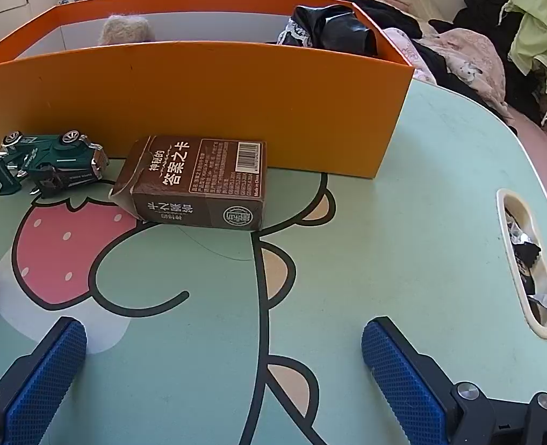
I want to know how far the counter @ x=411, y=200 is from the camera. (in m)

About 0.175 metres

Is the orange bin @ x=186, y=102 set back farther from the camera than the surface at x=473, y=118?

No

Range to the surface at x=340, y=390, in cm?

About 10.8 centimetres

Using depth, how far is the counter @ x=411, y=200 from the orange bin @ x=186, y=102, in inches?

About 5.1 inches

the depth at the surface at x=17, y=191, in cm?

About 15.2 centimetres

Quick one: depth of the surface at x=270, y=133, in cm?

About 16.3 centimetres

